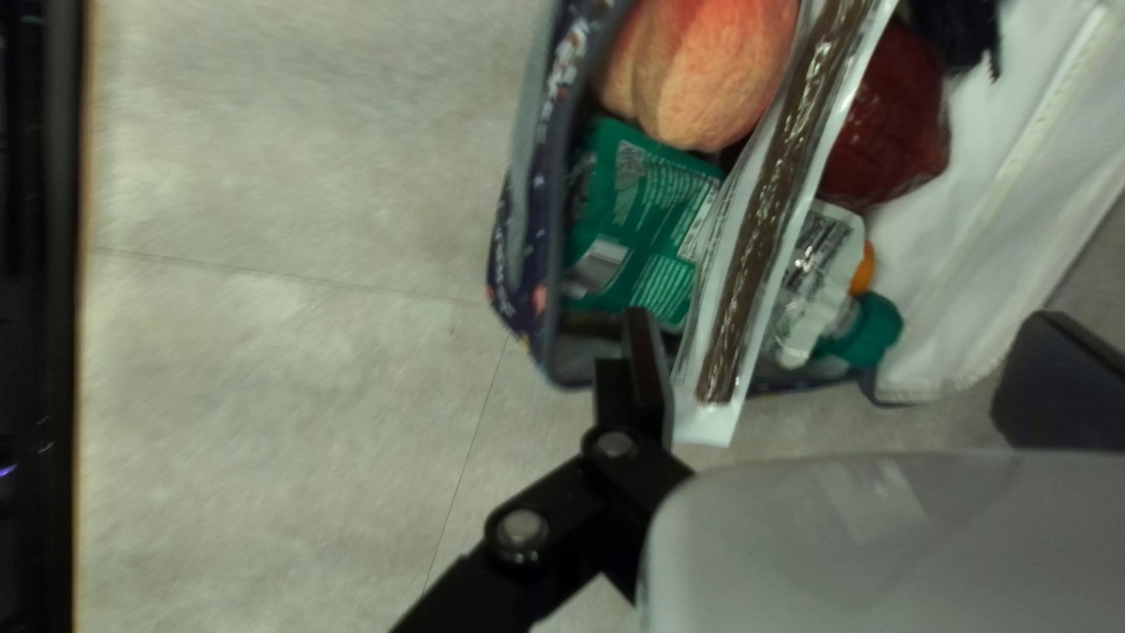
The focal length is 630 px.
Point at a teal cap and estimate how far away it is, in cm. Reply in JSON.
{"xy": [861, 346], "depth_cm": 26.4}
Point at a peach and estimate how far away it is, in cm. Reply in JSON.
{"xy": [693, 73], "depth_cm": 19.0}
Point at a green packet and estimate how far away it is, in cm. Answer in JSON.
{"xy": [642, 185], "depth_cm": 21.8}
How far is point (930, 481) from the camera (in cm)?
7.9
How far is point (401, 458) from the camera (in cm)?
32.8
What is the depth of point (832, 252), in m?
0.263
